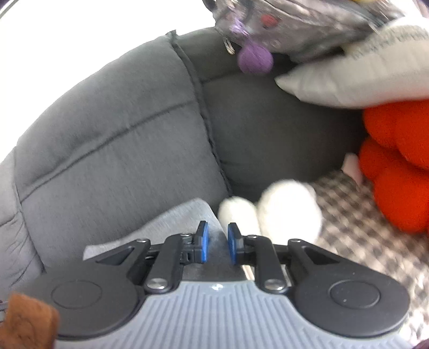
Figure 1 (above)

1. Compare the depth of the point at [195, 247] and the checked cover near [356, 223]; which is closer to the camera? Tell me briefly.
Looks like the point at [195, 247].
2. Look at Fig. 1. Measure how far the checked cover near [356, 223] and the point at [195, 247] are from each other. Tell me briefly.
~11.8 inches
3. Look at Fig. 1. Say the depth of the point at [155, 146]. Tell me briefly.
12.7 inches or so.
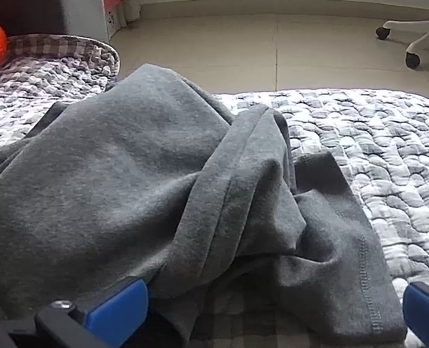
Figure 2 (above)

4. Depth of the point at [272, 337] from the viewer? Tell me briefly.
Maybe 7.4 inches.
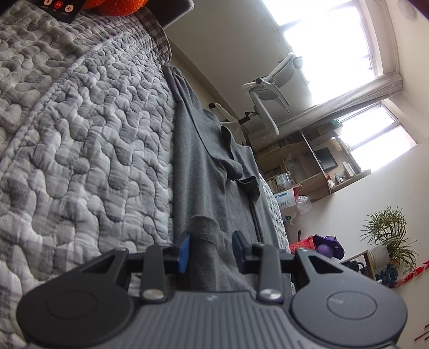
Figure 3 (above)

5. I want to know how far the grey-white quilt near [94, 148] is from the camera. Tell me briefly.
I'd say 5.1 inches.
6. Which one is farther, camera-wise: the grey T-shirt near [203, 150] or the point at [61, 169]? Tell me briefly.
The grey T-shirt near [203, 150] is deeper.
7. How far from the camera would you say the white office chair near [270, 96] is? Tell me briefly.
Estimated at 69.7 inches.
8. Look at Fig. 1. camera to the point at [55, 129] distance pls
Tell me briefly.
The point at [55, 129] sits about 12.4 inches away.
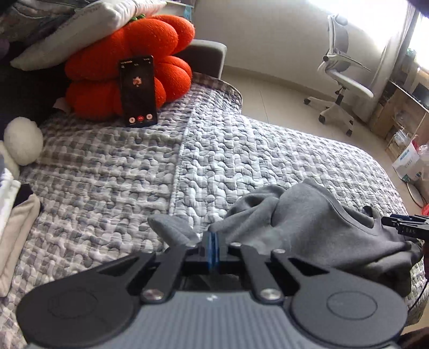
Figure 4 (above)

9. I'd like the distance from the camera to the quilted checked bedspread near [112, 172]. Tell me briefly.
12.5 inches or so.
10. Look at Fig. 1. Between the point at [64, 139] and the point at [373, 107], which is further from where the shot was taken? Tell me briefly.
It's the point at [64, 139].
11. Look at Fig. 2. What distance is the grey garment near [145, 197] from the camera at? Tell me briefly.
Roughly 7.2 inches from the viewpoint.
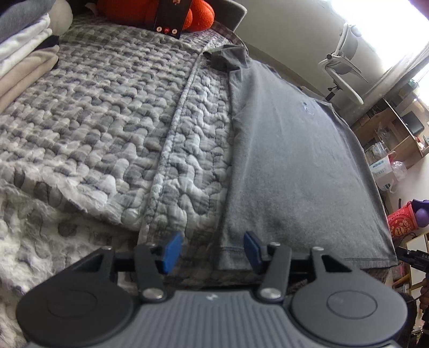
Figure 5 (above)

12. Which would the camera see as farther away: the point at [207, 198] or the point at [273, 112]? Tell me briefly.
The point at [273, 112] is the farther one.
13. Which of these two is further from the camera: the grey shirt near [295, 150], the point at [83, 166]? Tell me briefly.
the grey shirt near [295, 150]
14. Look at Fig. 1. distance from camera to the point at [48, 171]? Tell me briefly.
It's about 12.7 inches away.
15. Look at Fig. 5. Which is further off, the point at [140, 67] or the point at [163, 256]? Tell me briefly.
I'd go with the point at [140, 67].
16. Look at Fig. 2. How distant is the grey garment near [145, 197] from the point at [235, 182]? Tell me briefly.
Just about 1.7 inches.
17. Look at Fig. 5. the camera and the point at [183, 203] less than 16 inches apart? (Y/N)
Y
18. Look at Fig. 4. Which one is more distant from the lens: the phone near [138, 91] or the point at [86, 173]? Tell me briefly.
Probably the phone near [138, 91].
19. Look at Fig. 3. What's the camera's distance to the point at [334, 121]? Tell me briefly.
Roughly 87.6 inches from the viewpoint.
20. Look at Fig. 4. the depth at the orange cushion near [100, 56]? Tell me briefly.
I'd say 11.9 inches.
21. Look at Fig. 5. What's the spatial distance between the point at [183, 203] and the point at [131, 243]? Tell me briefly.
Roughly 2.5 inches in a straight line.
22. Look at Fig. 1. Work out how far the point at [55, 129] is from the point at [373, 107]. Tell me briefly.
Around 23.9 inches.
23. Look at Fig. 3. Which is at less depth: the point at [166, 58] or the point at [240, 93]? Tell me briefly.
The point at [166, 58], by the look of it.
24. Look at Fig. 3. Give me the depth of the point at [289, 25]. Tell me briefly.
Roughly 56.1 inches.
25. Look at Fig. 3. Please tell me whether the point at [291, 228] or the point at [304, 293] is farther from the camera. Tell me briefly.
The point at [291, 228], I'd say.
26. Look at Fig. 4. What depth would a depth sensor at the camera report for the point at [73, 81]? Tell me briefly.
It's roughly 15.2 inches from the lens.
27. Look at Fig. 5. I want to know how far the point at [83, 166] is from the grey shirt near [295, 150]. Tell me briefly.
Roughly 11.3 inches in a straight line.
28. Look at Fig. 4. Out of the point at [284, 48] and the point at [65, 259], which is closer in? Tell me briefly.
The point at [65, 259] is closer to the camera.
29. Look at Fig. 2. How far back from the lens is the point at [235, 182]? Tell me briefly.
The camera is 7.0 inches from the point at [235, 182].
